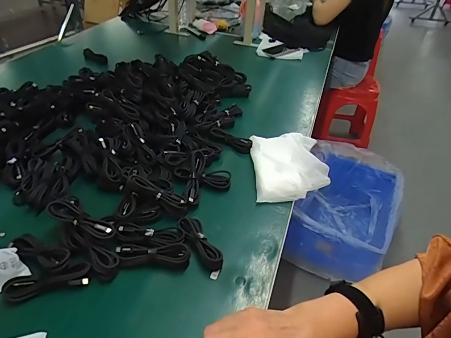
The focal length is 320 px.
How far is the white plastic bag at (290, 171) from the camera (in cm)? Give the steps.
Endpoints: (254, 167), (329, 167)
Physical size ≈ 15.3 cm
Size in pixels = 329 - 254 = 75 px
Distance from the camera = focal length × physical size / size in pixels = 320 × 15.3 / 75 = 65.3 cm
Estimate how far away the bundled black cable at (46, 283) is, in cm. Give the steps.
Endpoints: (1, 291), (90, 269)
Physical size ≈ 12.8 cm
Size in pixels = √((90 - 1)² + (291 - 269)²) = 92 px
Distance from the camera = focal length × physical size / size in pixels = 320 × 12.8 / 92 = 44.5 cm
